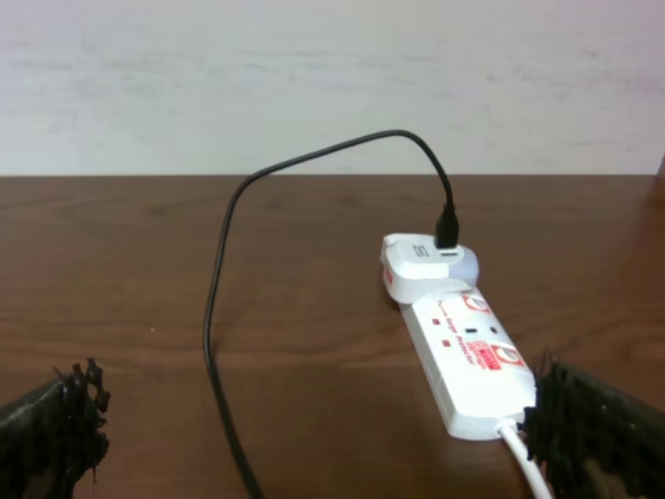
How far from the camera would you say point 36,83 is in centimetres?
52.2

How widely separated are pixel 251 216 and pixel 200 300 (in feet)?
0.50

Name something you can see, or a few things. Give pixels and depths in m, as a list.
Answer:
- socket (462, 340): 0.318 m

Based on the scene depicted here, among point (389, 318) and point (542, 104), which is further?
point (542, 104)

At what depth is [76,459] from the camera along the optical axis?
83 mm

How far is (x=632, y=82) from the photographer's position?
611 mm

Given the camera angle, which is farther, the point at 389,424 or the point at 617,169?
the point at 617,169

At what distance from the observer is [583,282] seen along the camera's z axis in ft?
1.43

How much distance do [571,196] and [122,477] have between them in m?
0.59

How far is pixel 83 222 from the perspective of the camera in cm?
48.1

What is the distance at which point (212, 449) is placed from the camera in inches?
10.30

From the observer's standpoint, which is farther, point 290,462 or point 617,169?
point 617,169

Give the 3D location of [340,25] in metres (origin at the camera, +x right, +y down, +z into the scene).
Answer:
(0.008, -0.266, 0.532)

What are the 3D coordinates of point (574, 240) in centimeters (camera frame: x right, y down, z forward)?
(26.1, -1.0, 50.1)

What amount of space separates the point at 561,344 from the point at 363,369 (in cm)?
16.0

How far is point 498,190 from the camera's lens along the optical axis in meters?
0.60

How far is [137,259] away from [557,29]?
0.56 meters

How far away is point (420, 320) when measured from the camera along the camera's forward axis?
33.6 cm
